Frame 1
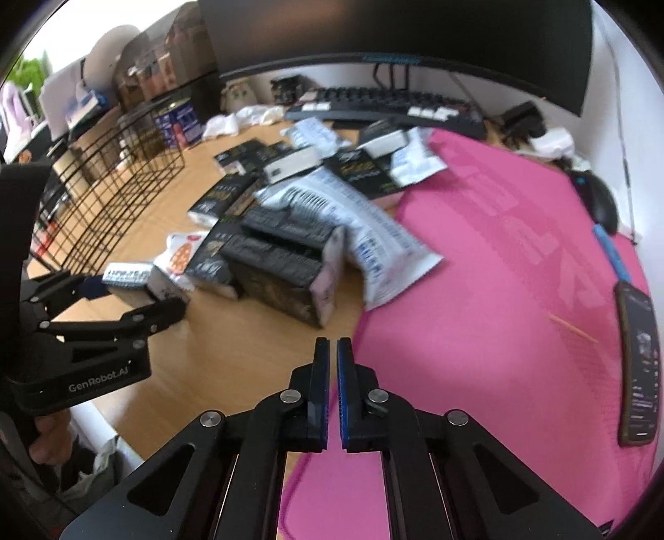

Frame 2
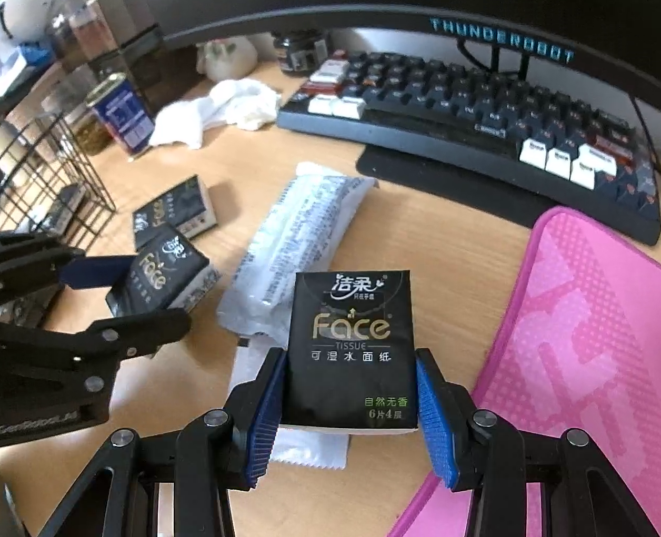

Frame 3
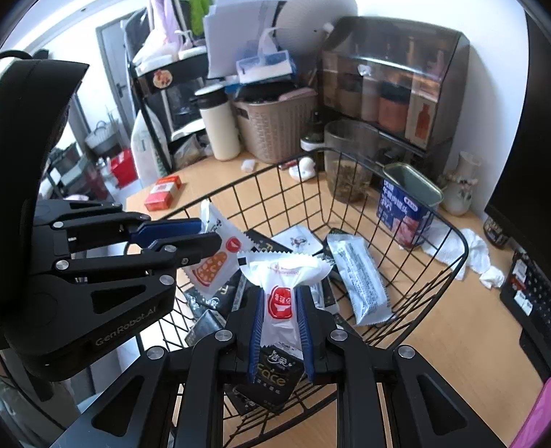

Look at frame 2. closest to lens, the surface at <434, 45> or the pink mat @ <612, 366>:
pink mat @ <612, 366>
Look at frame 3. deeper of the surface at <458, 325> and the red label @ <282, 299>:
surface at <458, 325>
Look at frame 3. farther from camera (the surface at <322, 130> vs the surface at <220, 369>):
surface at <322, 130>
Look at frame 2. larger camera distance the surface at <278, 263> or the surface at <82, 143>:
surface at <82, 143>
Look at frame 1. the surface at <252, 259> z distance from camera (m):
0.128
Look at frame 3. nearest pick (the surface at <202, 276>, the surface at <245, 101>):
surface at <202, 276>
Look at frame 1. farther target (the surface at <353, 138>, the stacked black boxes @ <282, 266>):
surface at <353, 138>
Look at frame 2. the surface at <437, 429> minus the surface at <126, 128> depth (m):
-0.190
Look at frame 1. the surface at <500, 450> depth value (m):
0.046
